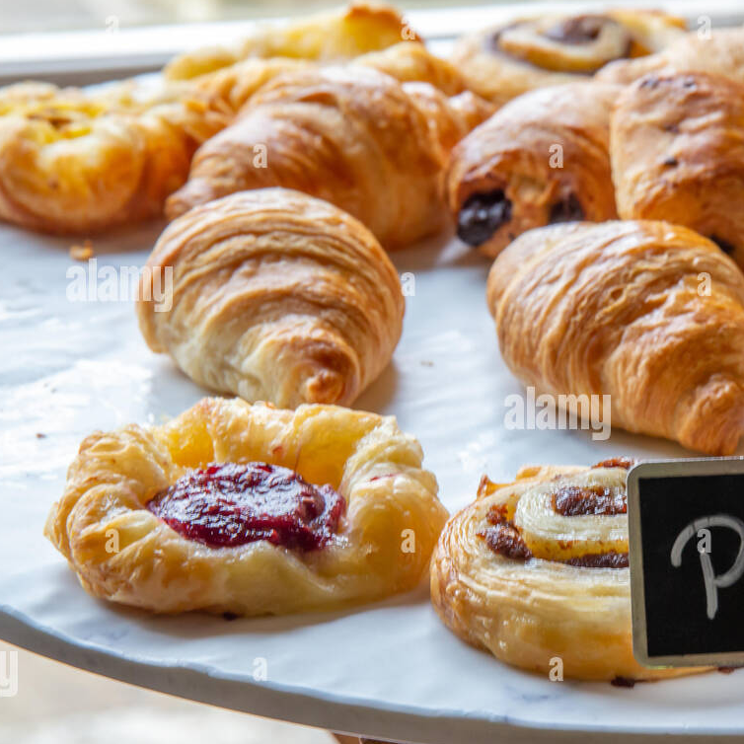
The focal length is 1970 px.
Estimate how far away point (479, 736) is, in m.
0.436
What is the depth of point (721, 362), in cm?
56.5
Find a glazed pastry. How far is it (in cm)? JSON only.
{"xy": [250, 509], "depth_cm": 49.2}
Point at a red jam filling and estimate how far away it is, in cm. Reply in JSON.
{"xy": [249, 507], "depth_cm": 49.3}
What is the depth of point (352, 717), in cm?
44.1
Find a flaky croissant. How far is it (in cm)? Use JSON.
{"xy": [340, 149], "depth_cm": 69.3}
